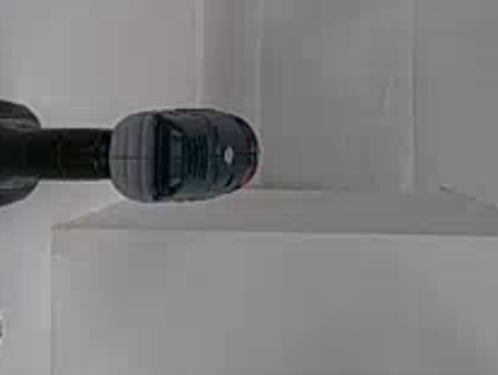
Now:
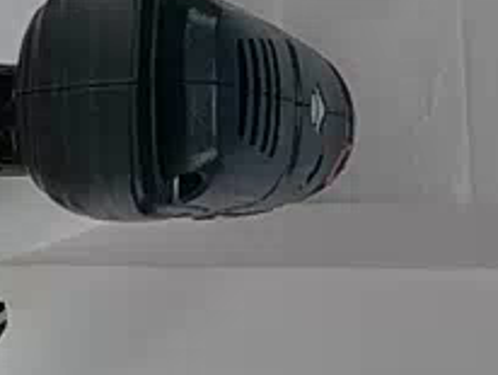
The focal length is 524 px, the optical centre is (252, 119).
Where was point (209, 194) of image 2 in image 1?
[177, 194]
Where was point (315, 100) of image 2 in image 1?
[227, 151]
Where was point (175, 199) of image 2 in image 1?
[166, 195]
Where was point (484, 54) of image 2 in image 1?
[430, 68]
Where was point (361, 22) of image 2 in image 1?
[328, 38]
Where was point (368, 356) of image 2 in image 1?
[283, 288]
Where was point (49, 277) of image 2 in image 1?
[88, 237]
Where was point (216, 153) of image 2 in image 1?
[180, 180]
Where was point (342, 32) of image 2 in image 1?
[311, 46]
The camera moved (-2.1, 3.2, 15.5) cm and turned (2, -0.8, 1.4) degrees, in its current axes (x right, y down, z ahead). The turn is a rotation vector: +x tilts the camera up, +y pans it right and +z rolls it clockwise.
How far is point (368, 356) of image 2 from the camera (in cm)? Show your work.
Same point in image 1: (283, 288)
Lens distortion: small
Without the rotation = (283, 288) rotated by (-2, 0.8, -1.4) degrees = (295, 308)
Disparity in x = 295 − 368 = -73 px
Pixels from centre = 295 − 252 = 43 px
Depth = (focal length × move right − pixels from centre × move ahead) / disparity = (524 × (-2.1) − 43 × 15.5) / (-73) = (-1100.4 − 666.5) / (-73) = -1766.9 / (-73) = 24.2 cm
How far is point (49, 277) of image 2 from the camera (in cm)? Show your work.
Same point in image 1: (88, 237)
Lens distortion: small
Without the rotation = (88, 237) rotated by (-2, 0.8, -1.4) degrees = (98, 260)
Disparity in x = 98 − 49 = 49 px
Pixels from centre = 98 − 252 = -154 px
Depth = (focal length × move right − pixels from centre × move ahead) / disparity = (524 × (-2.1) − (-154) × 15.5) / 49 = (-1100.4 − (-2387)) / 49 = 1286.6 / 49 = 26.3 cm
